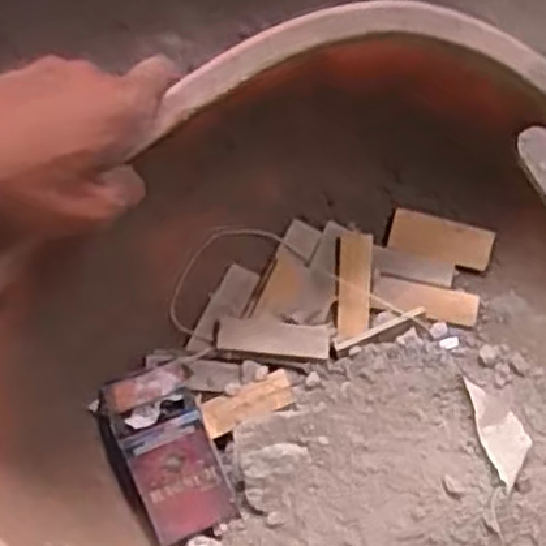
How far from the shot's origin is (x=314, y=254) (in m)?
0.60

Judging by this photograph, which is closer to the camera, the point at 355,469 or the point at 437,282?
the point at 355,469

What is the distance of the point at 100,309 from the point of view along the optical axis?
57.1 centimetres

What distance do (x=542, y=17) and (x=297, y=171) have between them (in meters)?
0.30

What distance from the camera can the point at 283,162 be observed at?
0.59m

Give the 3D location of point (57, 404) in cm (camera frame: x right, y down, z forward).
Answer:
(-12.4, 7.9, 54.8)

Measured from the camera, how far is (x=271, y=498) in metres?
0.53

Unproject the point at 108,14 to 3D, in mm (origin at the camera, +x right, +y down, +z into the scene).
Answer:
(-152, -245, 940)

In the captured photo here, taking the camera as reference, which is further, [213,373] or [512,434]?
[213,373]

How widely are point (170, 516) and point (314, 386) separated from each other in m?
0.12

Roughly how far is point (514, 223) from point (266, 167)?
0.554 ft

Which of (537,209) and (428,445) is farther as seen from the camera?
(537,209)

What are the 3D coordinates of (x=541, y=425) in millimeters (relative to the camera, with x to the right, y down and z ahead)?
(166, 94, 532)

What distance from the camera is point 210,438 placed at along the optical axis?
0.55m

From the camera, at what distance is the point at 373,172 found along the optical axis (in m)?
0.60

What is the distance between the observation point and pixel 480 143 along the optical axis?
0.58 meters

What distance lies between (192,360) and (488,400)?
18.8cm

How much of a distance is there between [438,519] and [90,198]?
245 mm

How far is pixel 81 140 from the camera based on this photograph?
0.43 m

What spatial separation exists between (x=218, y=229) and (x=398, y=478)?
20.0 centimetres

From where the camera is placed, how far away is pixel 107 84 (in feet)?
1.47
